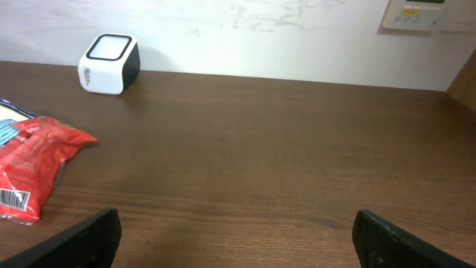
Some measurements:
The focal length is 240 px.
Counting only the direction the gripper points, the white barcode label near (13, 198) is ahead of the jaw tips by 13 cm.
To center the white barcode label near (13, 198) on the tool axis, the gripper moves 23 cm left and 9 cm down.
